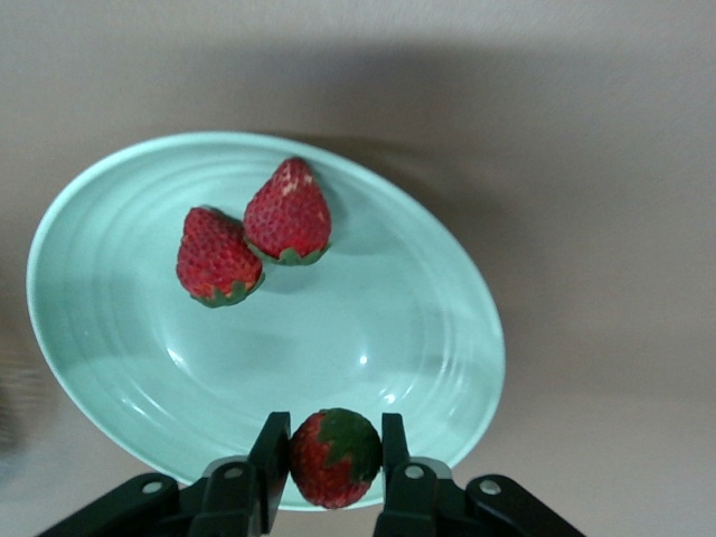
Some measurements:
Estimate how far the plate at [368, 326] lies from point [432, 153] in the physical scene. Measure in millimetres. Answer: 79 mm
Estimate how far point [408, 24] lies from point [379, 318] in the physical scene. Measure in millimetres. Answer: 112 mm
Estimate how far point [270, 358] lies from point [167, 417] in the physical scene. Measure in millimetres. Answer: 69 mm
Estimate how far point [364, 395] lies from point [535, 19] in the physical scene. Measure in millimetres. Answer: 167 mm
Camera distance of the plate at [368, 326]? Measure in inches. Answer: 7.6 in
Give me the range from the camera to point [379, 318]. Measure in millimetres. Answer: 190 mm
